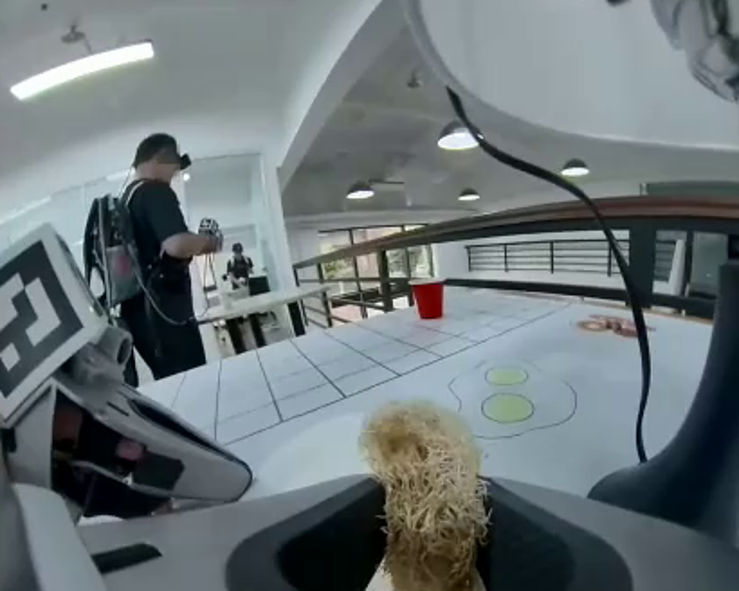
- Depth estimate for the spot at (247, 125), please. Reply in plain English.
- In this image, the depth of the spot at (247, 125) is roughly 3108 millimeters.
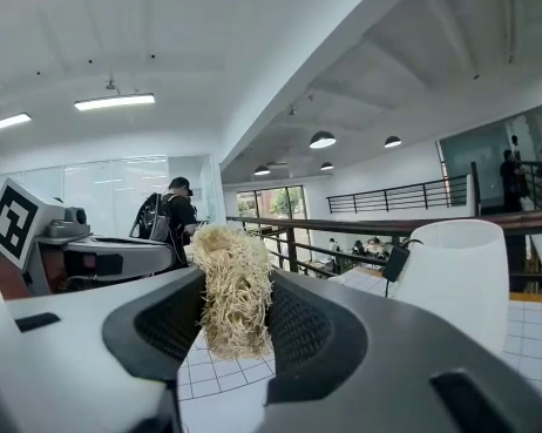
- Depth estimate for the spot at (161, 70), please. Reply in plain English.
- In this image, the depth of the spot at (161, 70) is roughly 2017 millimeters.
